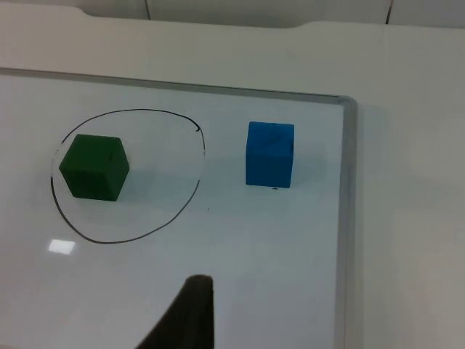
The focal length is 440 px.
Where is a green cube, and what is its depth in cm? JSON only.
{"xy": [94, 166], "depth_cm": 44.2}
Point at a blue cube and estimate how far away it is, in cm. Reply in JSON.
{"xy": [270, 141], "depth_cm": 45.4}
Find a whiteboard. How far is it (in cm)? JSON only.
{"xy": [270, 245], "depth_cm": 43.3}
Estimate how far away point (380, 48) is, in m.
0.65
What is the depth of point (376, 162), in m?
0.50
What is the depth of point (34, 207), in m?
0.48
